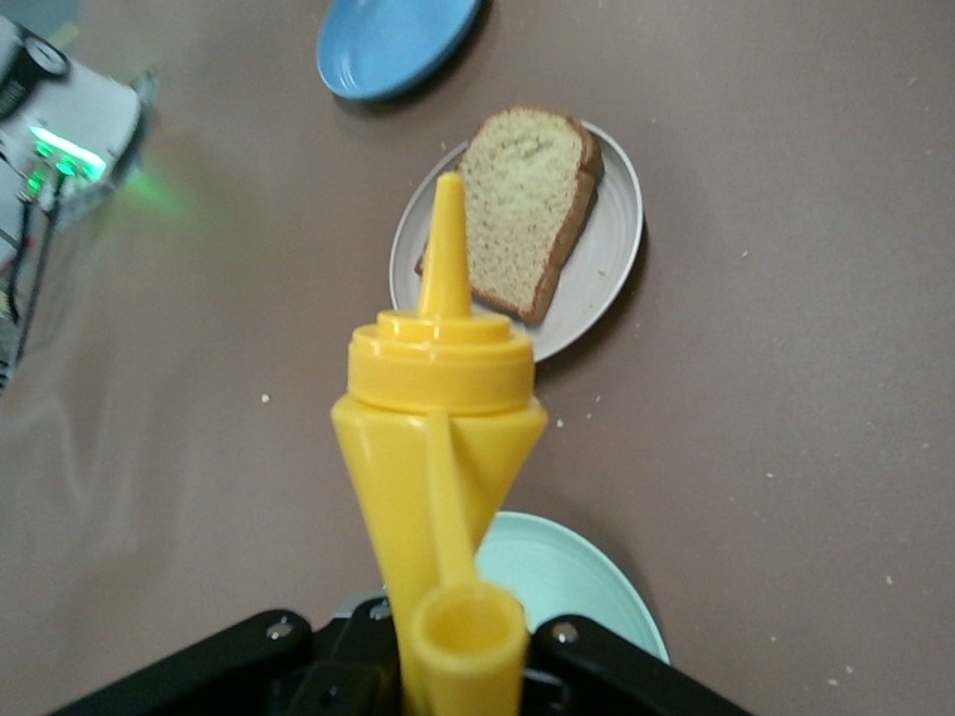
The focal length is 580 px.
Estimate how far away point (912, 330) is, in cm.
29.8
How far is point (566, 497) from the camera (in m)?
0.360
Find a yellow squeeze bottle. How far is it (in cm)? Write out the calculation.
Pixel: (439, 421)
Endpoints: (349, 471), (540, 433)
Size in the image = √((540 − 349)² + (471 − 433)²) = 195 px
True size ≈ 4.0 cm
Distance from the camera = focal length × true size ÷ size in the image = 580 × 4.0 ÷ 195 = 11.9 cm
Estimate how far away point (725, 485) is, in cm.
31.9
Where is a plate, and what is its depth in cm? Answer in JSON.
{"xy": [599, 267], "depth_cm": 38.9}
